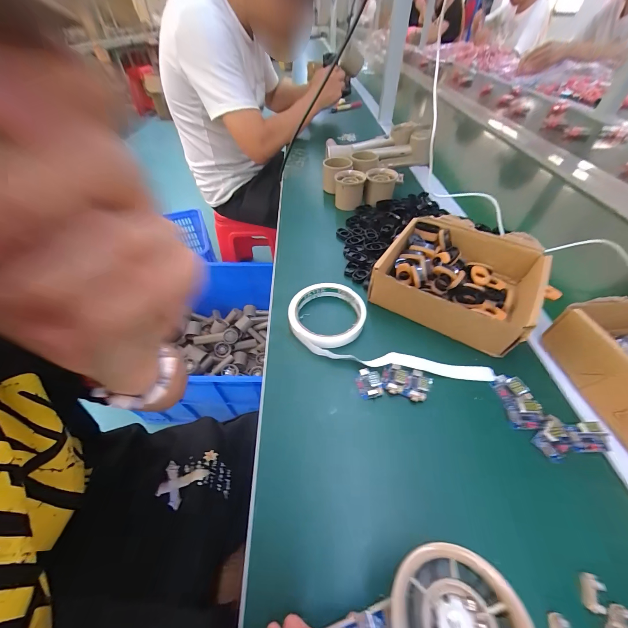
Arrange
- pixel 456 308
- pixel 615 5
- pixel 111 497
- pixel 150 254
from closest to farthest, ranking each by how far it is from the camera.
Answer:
pixel 150 254, pixel 456 308, pixel 111 497, pixel 615 5

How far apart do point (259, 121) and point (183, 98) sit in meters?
0.216

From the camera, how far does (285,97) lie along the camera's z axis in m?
0.889

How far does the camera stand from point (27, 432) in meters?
0.201

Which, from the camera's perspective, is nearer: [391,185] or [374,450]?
[374,450]

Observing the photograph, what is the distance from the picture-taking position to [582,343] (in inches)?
10.03

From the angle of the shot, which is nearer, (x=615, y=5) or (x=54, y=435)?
(x=54, y=435)

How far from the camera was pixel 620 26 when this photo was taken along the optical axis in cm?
108.5

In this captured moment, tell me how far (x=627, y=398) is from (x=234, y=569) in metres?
0.508

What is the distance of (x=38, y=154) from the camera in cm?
7.2

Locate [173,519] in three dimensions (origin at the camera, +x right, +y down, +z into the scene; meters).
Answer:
(-0.216, 0.316, 0.409)

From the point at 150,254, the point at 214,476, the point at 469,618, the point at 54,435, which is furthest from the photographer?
the point at 214,476

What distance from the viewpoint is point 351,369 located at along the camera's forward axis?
28.8cm

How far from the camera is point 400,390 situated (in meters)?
0.265

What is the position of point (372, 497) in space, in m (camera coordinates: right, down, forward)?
(0.050, 0.159, 0.230)

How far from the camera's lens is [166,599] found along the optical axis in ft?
0.887

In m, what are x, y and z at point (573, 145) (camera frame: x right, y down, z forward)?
(0.793, -0.516, 0.816)

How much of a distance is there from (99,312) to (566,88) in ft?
5.293

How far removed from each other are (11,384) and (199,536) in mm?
362

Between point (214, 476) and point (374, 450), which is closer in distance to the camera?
point (374, 450)

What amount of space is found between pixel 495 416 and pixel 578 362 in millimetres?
99

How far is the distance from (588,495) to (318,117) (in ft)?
3.293

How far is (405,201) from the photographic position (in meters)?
0.502
